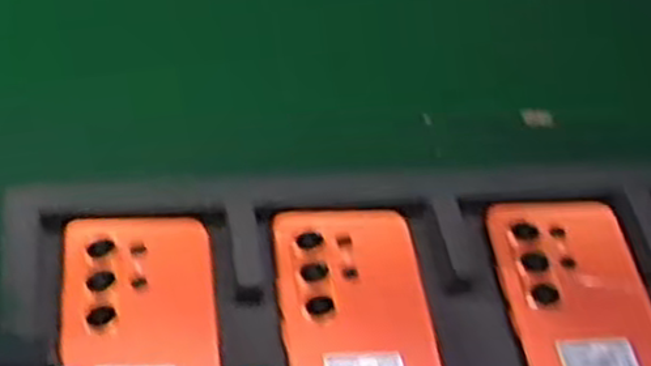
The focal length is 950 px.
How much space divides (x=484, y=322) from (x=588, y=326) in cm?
5.6

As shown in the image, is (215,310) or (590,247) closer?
(215,310)

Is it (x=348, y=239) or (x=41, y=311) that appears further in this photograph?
(x=348, y=239)

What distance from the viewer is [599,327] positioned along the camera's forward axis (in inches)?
20.91

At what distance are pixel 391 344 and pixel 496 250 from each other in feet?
0.305

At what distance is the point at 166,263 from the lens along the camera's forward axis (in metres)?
0.496

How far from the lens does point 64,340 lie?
0.467m

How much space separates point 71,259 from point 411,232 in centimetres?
19.0

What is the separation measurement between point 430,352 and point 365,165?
0.568 metres

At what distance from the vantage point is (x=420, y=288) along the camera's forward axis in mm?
523

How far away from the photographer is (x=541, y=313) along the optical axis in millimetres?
530

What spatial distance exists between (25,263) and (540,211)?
0.959 feet

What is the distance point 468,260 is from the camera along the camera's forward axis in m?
0.535

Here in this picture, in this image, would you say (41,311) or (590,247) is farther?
(590,247)

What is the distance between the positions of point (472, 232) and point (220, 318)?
0.152 metres

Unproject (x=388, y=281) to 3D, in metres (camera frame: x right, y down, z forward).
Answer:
(0.033, 0.053, 0.518)

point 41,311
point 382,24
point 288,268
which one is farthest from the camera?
point 382,24

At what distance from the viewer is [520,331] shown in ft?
1.710

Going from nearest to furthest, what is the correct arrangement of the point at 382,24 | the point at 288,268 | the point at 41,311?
the point at 41,311 < the point at 288,268 < the point at 382,24

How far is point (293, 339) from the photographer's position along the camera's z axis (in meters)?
0.491

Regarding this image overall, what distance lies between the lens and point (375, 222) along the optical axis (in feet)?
1.760

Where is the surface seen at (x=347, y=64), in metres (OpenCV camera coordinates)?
(0.022, -0.129, 1.036)

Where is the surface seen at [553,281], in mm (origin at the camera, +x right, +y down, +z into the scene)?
(122, 53, 537)
